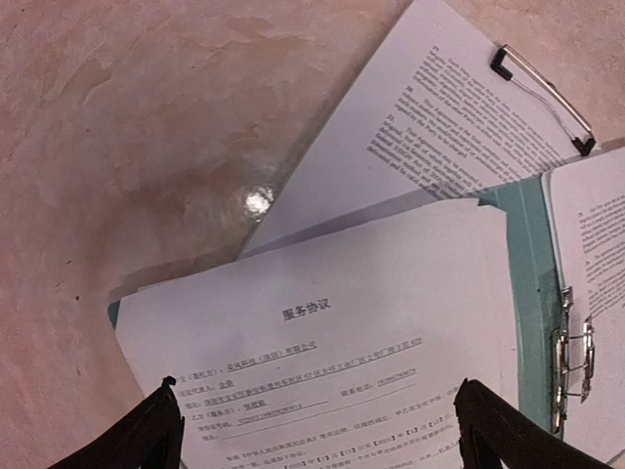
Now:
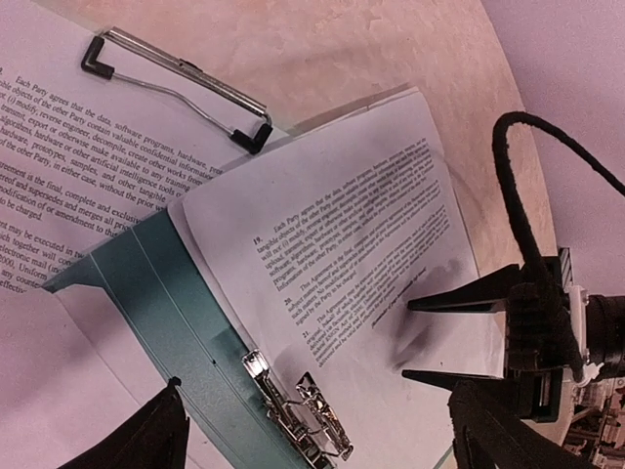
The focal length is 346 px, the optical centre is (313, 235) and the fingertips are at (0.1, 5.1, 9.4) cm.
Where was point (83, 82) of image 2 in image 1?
[492, 76]
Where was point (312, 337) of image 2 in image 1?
[592, 296]
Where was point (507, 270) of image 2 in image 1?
out of view
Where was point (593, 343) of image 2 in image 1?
out of view
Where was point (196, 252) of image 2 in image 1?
[550, 211]
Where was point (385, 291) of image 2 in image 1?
out of view
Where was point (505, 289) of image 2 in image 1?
out of view
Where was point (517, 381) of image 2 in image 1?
out of view
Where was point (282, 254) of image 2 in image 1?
[591, 229]
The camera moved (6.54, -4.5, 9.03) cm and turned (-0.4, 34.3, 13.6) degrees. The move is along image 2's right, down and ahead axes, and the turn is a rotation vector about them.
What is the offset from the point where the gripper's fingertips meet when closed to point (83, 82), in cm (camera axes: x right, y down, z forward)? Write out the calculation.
Match in image 1: (492, 76)
Lens distortion: too large to triangulate
Depth by eye ~ 11.6 cm
Right of the camera ~ -9.9 cm
Down from the camera ~ -6.6 cm
Offset = (right, down, depth) - fingertips = (-9.9, -6.6, 11.6) - (0.1, 5.1, 9.4) = (-10.0, -11.7, 2.2) cm
Would closing now pinch that exact spot? no
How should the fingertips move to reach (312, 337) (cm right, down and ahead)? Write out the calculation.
Match in image 1: (592, 296)
Lens distortion: large, but it has little effect on this depth
Without the rotation = (592, 296) rotated by (0.4, -34.3, -13.6) degrees = (346, 249)
Parallax in y = 249 - 337 = -88 px
Pixels from centre = 249 - 235 = 14 px
Depth = (focal length * move down - pixels from centre * move ahead) / parallax = (346 * (-4.5) - 14 * 9.03) / (-88) = (-1557 - 126.42) / (-88) = -1683.42 / (-88) = 19.1 cm
Right of the camera = (x - centre x) * depth / focal length = (312 - 313) * 19.1 / 346 = -0.1 cm
Down from the camera = (y - centre y) * depth / focal length = (337 - 235) * 19.1 / 346 = 5.6 cm
Offset = (right, down, depth) - fingertips = (-0.1, 5.6, 19.1) - (0.1, 5.1, 9.4) = (-0.2, 0.5, 9.7) cm
Would closing now pinch that exact spot? no
